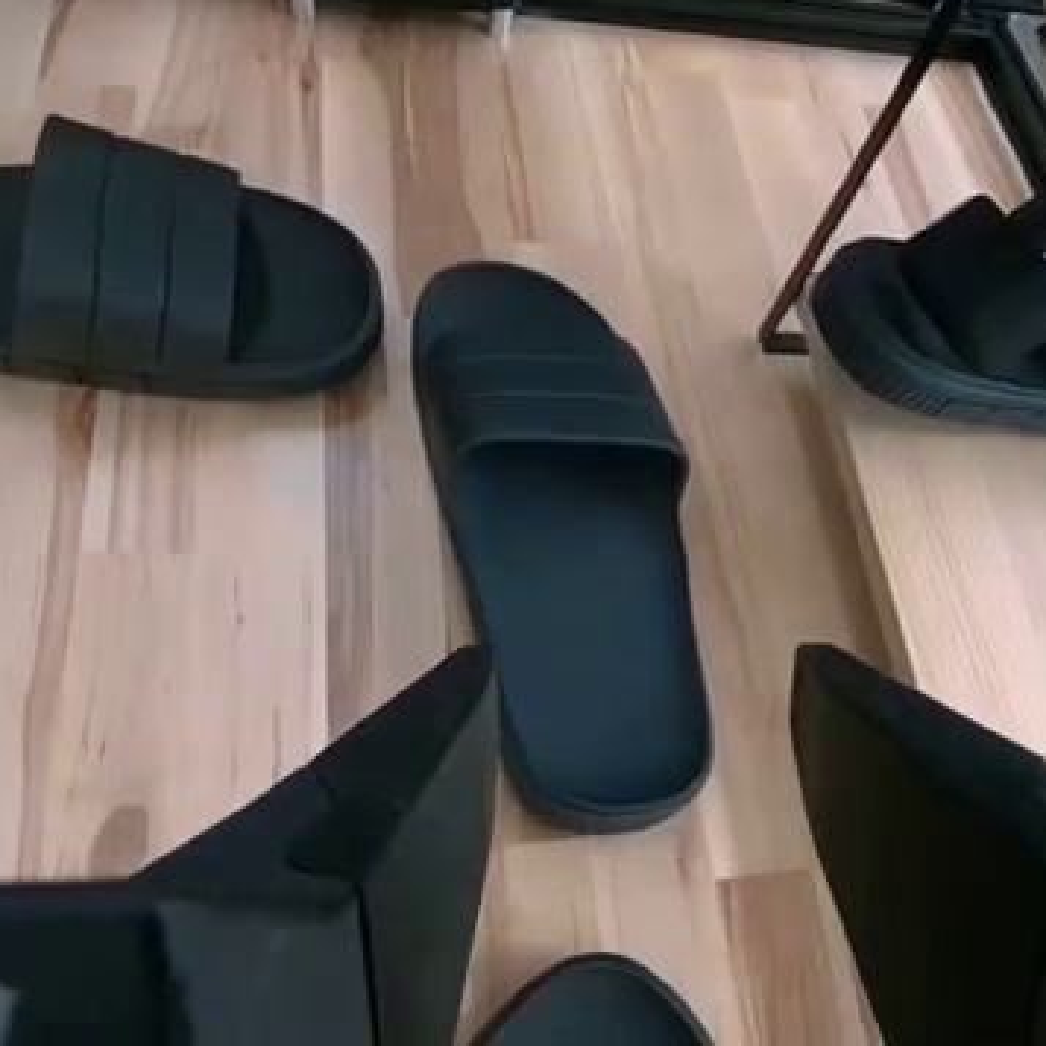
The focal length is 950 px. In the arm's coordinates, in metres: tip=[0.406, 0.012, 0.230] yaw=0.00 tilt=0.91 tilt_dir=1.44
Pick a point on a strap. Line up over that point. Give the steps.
Strap: at (54, 326)
Where the gripper would land: (473, 942)
Gap right in the image ~ -0.169 m
Gap up in the image ~ 0.196 m
Image right, in the arm's axes = (cos(yaw), sin(yaw)) = (cos(0.00), sin(0.00)) = (1.000, 0.000)
Image up, in the arm's axes = (-sin(yaw), cos(yaw)) = (0.000, 1.000)
Move = gap right * image right + gap up * image up = -0.169 * (1.000, 0.000) + 0.196 * (0.000, 1.000) = (-0.169, 0.196) m
Goal = tip + move = (0.406, 0.012) + (-0.169, 0.196) = (0.237, 0.208) m
Length of the move = sqrt((-0.169)**2 + 0.196**2) = 0.259 m
Lined up before the move (within 0.02 m)? 0.259 >= 0.02, so no
